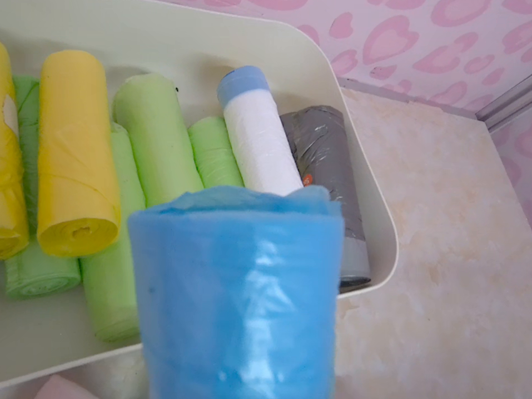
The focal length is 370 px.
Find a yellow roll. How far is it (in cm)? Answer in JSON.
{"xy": [78, 174], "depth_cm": 21.6}
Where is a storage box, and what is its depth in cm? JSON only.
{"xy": [33, 338], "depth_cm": 24.6}
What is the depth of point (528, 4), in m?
0.466
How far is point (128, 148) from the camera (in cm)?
28.2
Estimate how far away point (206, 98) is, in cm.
39.1
